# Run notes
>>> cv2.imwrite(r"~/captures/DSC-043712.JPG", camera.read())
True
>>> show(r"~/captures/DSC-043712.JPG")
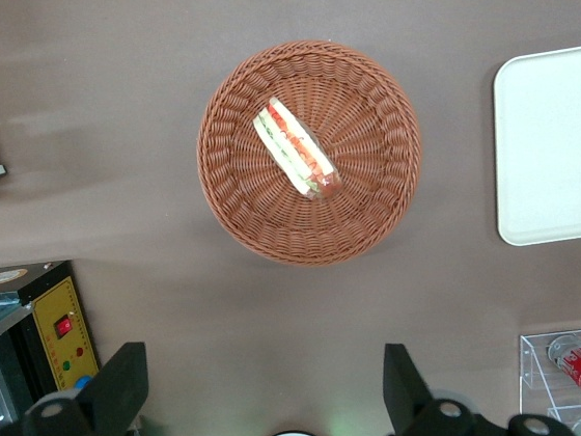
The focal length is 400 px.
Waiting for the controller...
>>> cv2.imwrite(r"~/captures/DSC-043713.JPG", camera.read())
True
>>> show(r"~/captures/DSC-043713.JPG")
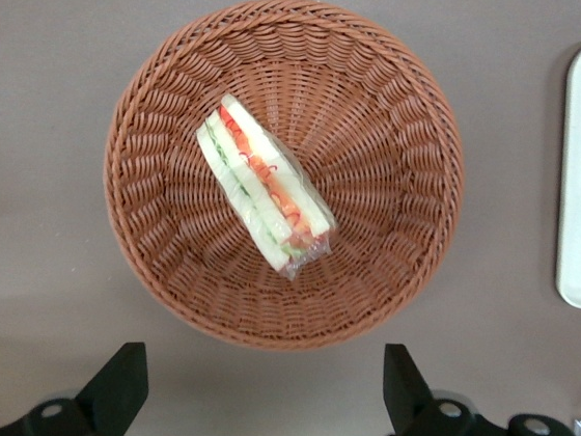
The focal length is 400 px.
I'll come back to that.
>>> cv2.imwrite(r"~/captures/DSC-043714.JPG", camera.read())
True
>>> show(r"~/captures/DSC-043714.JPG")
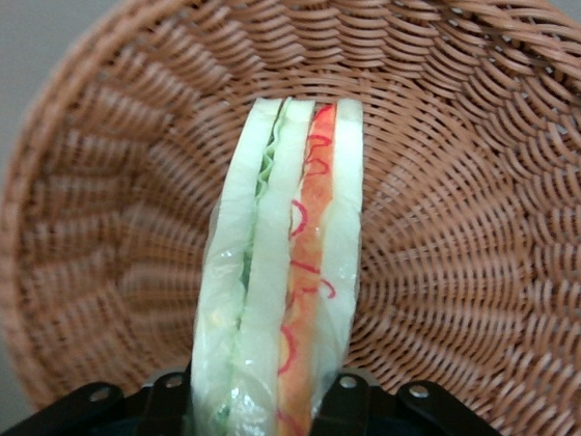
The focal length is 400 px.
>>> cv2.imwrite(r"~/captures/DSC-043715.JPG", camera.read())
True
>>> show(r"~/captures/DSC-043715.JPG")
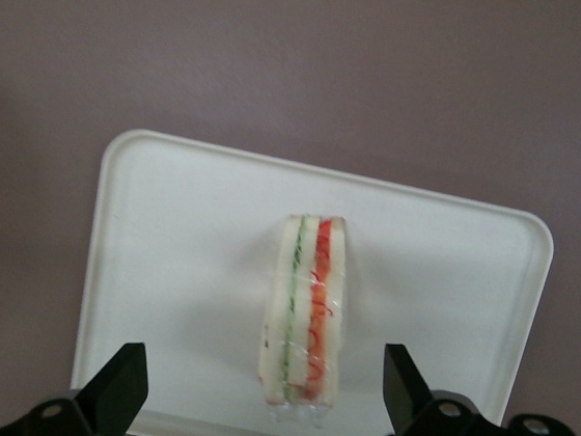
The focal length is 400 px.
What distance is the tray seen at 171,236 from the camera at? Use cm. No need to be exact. Roughly 35 centimetres.
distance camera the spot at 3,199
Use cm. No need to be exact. Roughly 35 centimetres.
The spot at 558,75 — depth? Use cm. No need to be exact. Roughly 32 centimetres.
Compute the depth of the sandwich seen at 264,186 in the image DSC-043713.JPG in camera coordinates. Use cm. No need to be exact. Roughly 28 centimetres.
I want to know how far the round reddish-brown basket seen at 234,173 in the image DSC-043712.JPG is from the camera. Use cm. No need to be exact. Roughly 58 centimetres.
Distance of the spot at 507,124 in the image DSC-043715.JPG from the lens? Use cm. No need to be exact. Roughly 33 centimetres.
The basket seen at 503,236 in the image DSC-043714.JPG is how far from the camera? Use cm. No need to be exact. Roughly 20 centimetres.
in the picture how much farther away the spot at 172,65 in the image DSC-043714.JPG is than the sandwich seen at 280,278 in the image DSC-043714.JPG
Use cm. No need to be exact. Roughly 5 centimetres.
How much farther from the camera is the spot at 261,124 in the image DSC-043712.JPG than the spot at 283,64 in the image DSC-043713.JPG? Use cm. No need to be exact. 19 centimetres.
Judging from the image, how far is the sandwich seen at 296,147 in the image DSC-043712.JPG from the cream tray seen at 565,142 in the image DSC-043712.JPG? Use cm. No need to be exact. Roughly 39 centimetres.
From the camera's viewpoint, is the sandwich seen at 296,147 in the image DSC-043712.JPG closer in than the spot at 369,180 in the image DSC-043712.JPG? Yes.
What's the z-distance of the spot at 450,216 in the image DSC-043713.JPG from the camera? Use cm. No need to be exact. Roughly 33 centimetres.
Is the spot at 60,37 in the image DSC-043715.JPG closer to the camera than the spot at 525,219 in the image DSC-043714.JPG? No.
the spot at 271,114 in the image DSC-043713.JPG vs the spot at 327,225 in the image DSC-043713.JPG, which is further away The spot at 271,114 in the image DSC-043713.JPG.
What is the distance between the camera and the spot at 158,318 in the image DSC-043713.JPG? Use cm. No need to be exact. Roughly 42 centimetres.
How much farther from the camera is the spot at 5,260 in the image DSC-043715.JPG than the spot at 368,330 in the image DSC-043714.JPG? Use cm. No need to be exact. 14 centimetres.
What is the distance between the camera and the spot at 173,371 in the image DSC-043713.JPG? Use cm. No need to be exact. Roughly 44 centimetres.
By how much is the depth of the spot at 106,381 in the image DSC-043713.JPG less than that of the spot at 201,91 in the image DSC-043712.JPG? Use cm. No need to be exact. 45 centimetres.
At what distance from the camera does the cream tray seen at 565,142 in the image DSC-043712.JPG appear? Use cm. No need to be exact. Roughly 55 centimetres.
